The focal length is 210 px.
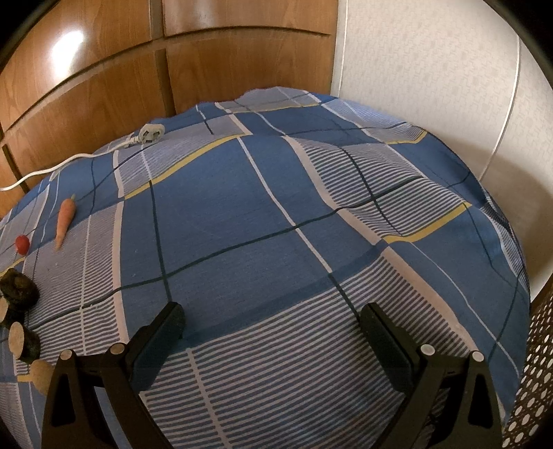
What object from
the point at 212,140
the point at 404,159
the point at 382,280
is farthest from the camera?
the point at 404,159

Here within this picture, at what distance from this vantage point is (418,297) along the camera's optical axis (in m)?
0.099

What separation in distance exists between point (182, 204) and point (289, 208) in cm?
8.8

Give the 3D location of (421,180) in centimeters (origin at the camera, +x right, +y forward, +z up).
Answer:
(13.8, 15.5, 5.6)

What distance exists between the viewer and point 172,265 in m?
0.129

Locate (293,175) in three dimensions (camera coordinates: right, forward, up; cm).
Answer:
(1.9, 17.4, 5.6)

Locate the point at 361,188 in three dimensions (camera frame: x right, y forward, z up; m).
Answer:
(0.076, 0.166, 0.045)

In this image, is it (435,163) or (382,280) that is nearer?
(382,280)

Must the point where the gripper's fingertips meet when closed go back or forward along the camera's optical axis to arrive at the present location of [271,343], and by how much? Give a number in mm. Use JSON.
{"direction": "back", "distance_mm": 29}

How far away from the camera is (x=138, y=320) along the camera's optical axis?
4.09 inches

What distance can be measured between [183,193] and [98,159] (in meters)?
0.162

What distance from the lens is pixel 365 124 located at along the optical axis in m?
0.293

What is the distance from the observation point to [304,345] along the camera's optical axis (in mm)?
100

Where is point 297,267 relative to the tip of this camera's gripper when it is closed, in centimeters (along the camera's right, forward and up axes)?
(1.5, 0.1, 2.0)

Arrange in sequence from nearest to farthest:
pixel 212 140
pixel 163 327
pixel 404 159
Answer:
1. pixel 163 327
2. pixel 212 140
3. pixel 404 159

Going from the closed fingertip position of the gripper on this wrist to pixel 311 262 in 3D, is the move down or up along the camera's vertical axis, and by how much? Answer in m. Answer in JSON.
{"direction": "up", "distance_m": 0.023}

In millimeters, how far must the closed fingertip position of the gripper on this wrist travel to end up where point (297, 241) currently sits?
42

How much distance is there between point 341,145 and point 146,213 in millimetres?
231

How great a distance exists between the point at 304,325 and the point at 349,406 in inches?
2.06

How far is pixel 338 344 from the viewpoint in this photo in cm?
10.0

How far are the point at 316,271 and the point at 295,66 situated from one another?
0.473 metres

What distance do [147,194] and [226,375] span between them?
17.0 cm

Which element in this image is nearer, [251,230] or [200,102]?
[251,230]

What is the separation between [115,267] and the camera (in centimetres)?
12.6

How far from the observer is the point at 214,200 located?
0.550 feet

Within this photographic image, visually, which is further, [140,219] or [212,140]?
[212,140]

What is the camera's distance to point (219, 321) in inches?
4.25
